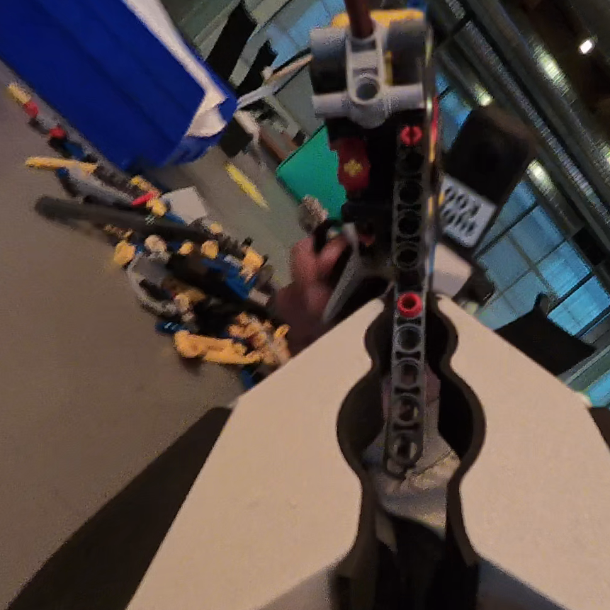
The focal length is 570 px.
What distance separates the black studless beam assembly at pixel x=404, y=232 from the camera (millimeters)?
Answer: I'd estimate 129 millimeters.
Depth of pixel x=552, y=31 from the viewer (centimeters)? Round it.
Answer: It's 476 centimeters away.
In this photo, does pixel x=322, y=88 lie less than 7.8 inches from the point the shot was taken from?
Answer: Yes.
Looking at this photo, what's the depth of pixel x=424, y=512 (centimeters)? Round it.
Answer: I'd say 39 centimeters.
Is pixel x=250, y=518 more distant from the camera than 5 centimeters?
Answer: Yes.
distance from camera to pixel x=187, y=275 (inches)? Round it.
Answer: 15 inches from the camera.
